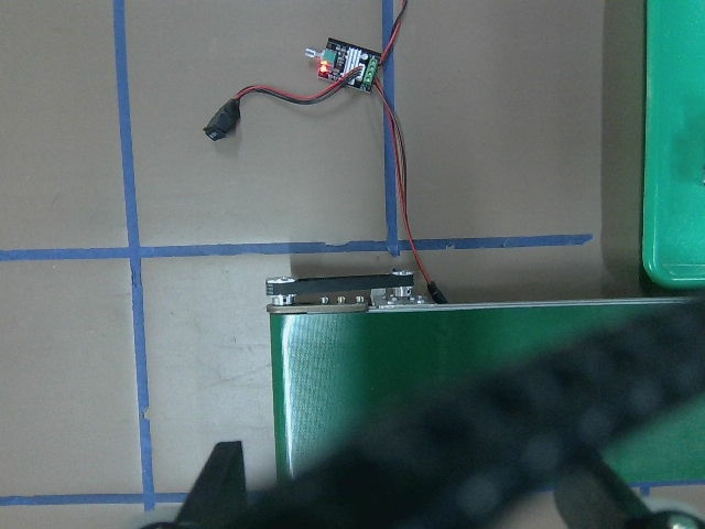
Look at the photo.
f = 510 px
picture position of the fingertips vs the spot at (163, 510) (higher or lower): higher
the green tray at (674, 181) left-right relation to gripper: right
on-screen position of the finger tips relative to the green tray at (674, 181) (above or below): below
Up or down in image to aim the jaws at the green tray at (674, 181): up
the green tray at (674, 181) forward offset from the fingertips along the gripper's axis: 0.326 m
